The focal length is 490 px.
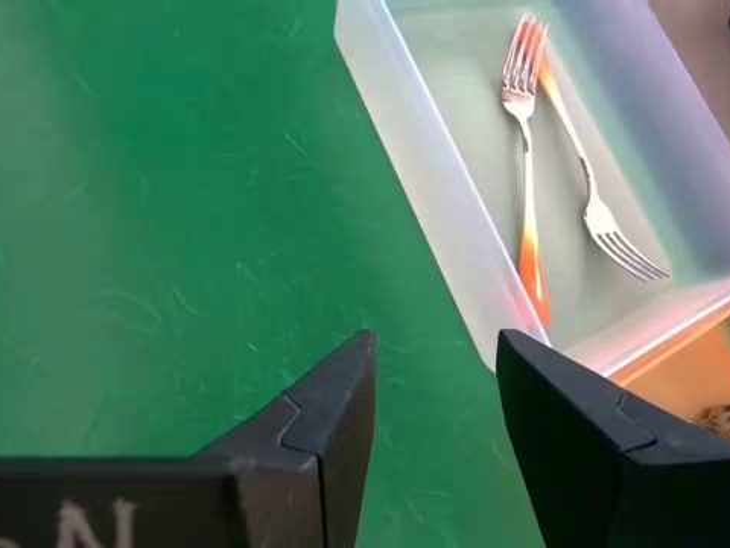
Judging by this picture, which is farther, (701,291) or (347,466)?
(701,291)

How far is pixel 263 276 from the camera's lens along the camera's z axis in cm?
24.5

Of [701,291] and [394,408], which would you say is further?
[701,291]

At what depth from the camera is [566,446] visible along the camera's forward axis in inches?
2.89

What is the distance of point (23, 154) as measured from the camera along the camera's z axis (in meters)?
0.232

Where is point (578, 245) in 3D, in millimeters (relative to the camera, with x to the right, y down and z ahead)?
(136, -18, 304)

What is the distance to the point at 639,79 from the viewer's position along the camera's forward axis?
314mm

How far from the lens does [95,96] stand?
24.9cm

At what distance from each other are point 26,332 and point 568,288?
27.4 cm

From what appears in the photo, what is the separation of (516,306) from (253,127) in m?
0.165

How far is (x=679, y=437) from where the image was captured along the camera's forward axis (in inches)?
2.36

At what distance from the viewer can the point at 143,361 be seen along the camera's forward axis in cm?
21.9

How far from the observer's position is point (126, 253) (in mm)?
231

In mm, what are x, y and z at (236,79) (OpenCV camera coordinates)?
(-69, -105, 274)

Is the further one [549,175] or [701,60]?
[701,60]

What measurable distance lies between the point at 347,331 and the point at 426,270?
57 mm

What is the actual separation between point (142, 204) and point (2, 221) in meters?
0.055

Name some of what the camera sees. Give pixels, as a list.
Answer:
- clear bin (586, 168)
